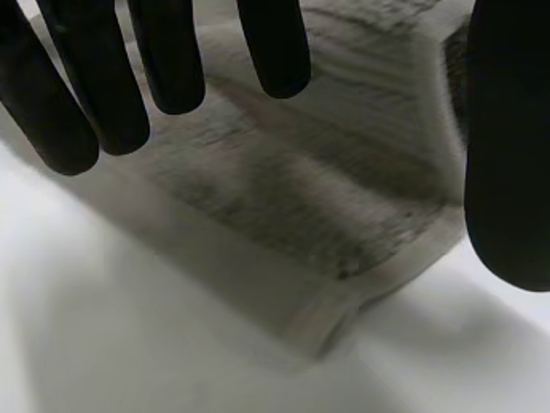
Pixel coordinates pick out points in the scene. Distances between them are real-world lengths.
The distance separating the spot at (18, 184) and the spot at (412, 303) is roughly 18 centimetres.
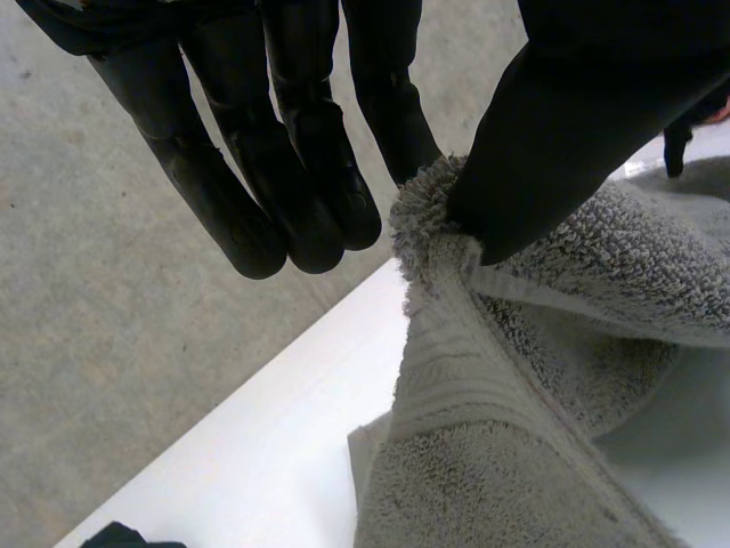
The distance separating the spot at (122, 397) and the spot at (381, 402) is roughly 39 centimetres.
